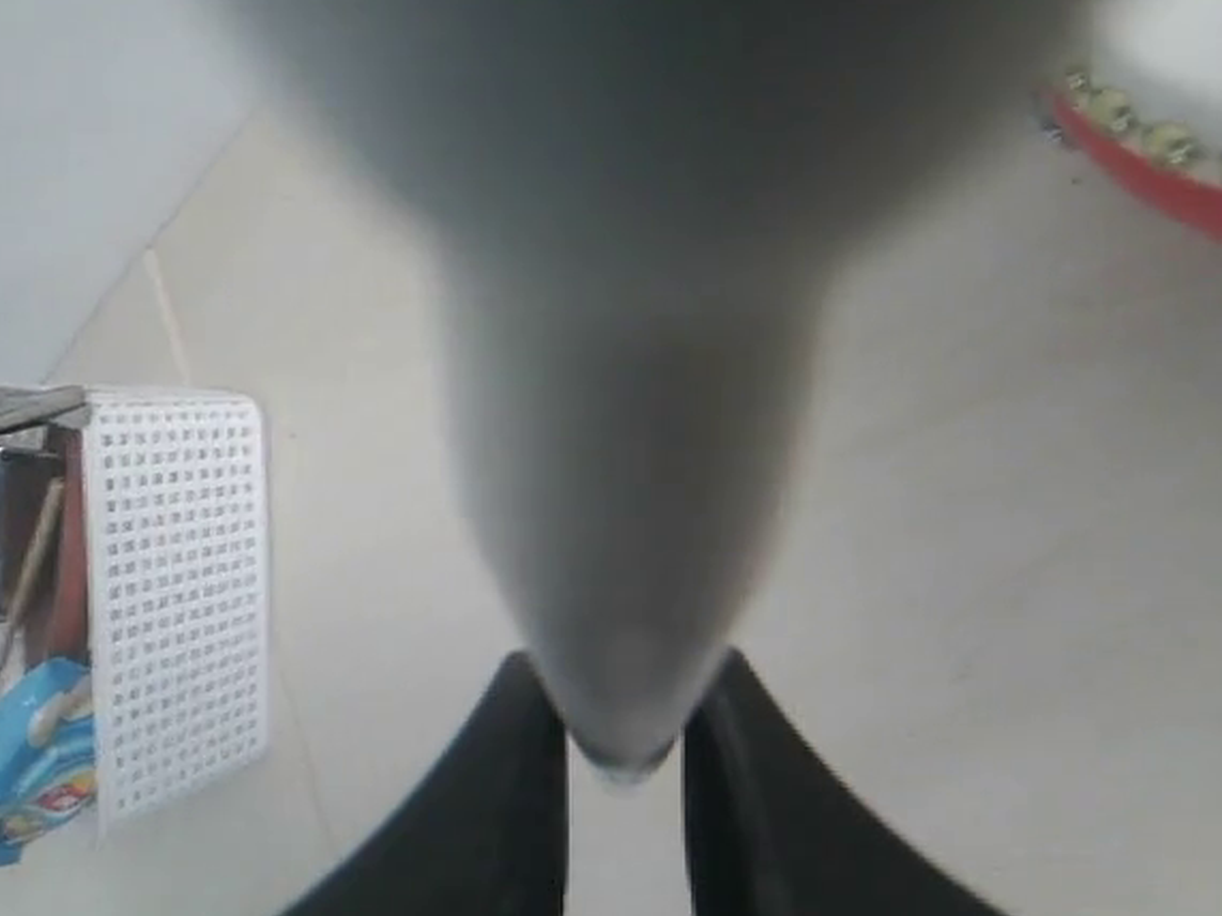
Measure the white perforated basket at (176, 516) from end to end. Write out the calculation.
Actual size ≈ 19.8 cm
Endpoints: (171, 393), (187, 793)
Size in the image = √((187 − 171)² + (793 − 393)²) = 400 px
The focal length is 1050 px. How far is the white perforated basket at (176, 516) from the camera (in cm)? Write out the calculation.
Depth = focal length × actual size ÷ size in the image = 1050 × 19.8 ÷ 400 = 52.0 cm
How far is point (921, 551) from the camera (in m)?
0.314
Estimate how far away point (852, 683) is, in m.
0.332
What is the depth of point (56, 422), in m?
0.476
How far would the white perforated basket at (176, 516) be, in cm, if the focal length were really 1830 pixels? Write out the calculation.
Depth = focal length × actual size ÷ size in the image = 1830 × 19.8 ÷ 400 = 90.6 cm
